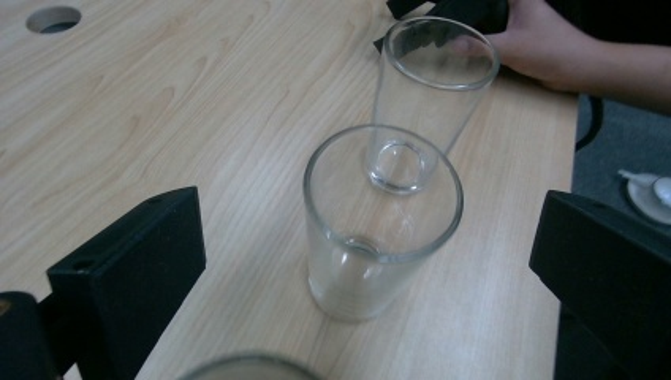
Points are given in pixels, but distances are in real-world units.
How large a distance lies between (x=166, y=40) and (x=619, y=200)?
123.4cm

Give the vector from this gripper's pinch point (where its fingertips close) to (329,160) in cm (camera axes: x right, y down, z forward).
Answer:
(-1.2, -2.0, 3.7)

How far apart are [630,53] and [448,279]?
26.4 cm

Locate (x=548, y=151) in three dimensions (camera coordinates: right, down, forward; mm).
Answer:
(186, -34, 298)

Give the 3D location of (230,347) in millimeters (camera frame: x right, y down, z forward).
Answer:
(-61, 91, 199)

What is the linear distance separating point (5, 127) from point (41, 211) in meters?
0.10

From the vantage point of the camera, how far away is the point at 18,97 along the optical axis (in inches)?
11.49

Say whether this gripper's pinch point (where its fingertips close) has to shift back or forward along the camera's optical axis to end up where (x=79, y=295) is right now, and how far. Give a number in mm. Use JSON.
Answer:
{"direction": "back", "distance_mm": 59}

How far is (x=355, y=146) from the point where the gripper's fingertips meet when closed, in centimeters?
5.3

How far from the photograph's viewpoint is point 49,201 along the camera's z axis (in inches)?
9.51

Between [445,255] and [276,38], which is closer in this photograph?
[445,255]

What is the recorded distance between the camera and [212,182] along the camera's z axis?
25.9cm

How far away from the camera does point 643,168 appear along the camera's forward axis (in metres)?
1.09

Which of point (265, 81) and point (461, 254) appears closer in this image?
point (461, 254)

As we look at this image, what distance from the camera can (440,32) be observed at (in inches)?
8.19

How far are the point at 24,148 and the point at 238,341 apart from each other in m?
0.23

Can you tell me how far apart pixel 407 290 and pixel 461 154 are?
0.13m

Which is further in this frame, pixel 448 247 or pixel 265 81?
pixel 265 81

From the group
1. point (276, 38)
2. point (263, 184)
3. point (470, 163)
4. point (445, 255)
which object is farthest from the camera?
point (276, 38)

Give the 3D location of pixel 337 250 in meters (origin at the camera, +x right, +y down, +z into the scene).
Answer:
(0.001, 0.023, 0.129)

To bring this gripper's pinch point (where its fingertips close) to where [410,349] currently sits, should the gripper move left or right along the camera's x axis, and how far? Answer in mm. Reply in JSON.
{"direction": "right", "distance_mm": 35}

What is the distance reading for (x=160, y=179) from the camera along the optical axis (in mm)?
257

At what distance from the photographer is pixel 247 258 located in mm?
229

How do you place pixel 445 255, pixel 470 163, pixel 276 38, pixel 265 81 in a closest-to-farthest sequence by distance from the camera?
pixel 445 255
pixel 470 163
pixel 265 81
pixel 276 38

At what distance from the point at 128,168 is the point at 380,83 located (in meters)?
0.20

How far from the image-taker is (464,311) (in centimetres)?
22.0

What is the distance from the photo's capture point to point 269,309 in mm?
212
